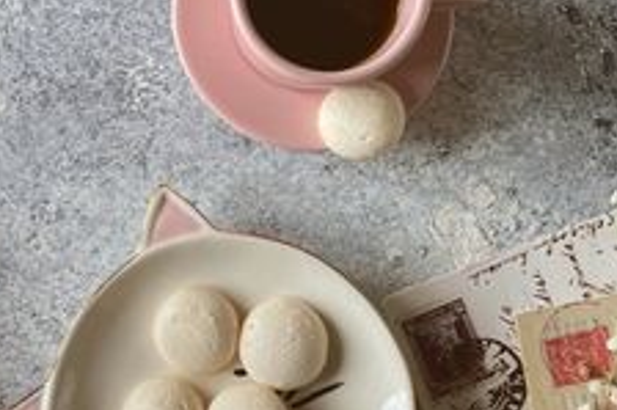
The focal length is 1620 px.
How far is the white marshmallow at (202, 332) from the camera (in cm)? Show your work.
Edge pixels: (196, 283), (196, 380)
Actual size ≈ 4.0 cm
Apparent size = 380 - 283 = 97 px
Depth = focal length * actual size / apparent size = 1620 * 4.0 / 97 = 66.8 cm
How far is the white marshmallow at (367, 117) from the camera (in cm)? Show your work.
Edge pixels: (316, 121), (407, 121)
Actual size ≈ 3.6 cm
Apparent size = 407 - 316 = 91 px
Depth = focal length * actual size / apparent size = 1620 * 3.6 / 91 = 64.1 cm
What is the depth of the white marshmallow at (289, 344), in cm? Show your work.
Edge pixels: (285, 295), (285, 394)
Actual size ≈ 4.0 cm
Apparent size = 394 - 295 = 99 px
Depth = focal length * actual size / apparent size = 1620 * 4.0 / 99 = 65.5 cm
